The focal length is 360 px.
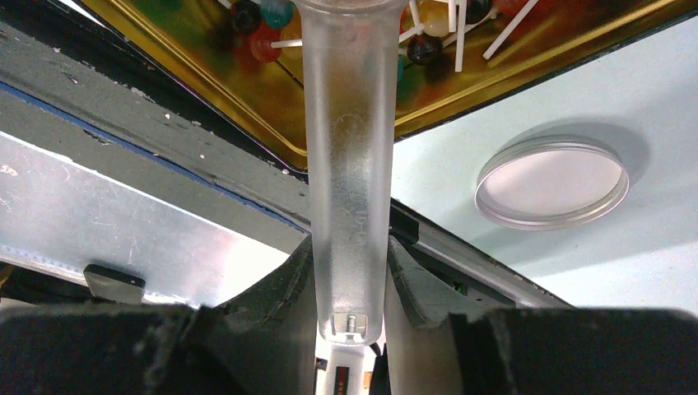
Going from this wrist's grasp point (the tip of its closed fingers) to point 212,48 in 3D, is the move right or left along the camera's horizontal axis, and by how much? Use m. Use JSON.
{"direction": "left", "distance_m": 0.057}

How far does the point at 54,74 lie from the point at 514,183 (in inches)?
11.55

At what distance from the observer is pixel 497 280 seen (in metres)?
0.36

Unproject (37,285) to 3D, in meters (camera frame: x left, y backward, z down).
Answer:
(0.658, -0.733, 0.184)

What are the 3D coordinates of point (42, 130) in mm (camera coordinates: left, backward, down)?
(226, -255, -49)

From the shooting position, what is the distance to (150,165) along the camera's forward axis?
271 millimetres

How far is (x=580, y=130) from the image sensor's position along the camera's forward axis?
19.0cm

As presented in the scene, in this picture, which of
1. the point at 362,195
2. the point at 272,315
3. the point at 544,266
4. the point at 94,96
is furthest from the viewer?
the point at 544,266

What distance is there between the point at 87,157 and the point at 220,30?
197 millimetres

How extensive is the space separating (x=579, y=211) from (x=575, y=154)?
6.1 centimetres

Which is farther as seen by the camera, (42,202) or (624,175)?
(42,202)

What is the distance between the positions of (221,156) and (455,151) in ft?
0.53

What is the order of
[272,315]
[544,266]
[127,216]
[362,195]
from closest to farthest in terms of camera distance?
[272,315] → [362,195] → [544,266] → [127,216]

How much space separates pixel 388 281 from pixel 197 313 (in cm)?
6.8

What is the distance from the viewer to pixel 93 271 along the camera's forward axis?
49.5 cm

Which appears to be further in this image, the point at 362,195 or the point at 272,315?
the point at 362,195

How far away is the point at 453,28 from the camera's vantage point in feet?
0.46

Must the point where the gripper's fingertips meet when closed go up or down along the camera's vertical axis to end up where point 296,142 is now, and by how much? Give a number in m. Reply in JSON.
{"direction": "up", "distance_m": 0.044}

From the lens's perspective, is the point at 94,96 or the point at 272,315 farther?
the point at 94,96

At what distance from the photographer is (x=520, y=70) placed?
0.381ft

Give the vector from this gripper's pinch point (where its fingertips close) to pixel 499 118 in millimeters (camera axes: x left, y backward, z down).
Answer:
(-81, -42, -61)

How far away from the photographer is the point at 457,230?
0.29m

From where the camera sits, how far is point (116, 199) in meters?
0.33

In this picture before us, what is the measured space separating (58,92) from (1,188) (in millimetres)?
205

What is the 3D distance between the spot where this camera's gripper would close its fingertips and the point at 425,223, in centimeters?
18.7

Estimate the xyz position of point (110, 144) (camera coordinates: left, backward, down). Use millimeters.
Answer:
(176, -256, -39)

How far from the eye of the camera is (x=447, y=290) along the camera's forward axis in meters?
0.09
